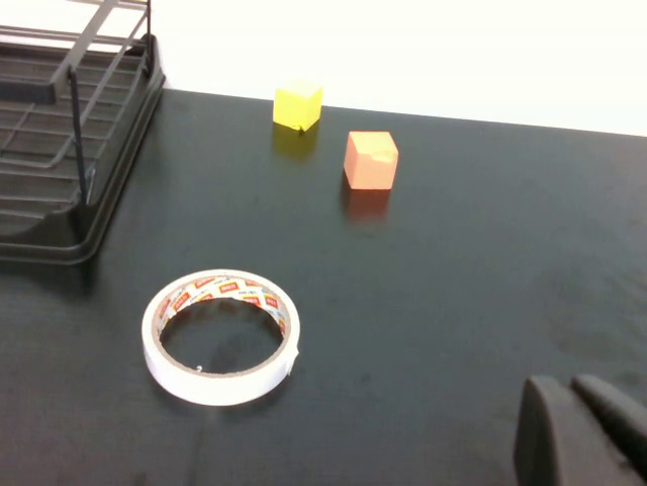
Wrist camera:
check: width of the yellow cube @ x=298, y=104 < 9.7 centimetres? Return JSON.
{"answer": true}
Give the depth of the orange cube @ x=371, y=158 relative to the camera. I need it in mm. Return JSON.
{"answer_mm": 529}
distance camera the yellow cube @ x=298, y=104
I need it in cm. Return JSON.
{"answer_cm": 59.4}
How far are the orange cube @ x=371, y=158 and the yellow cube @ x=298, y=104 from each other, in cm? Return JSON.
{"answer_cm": 11.1}
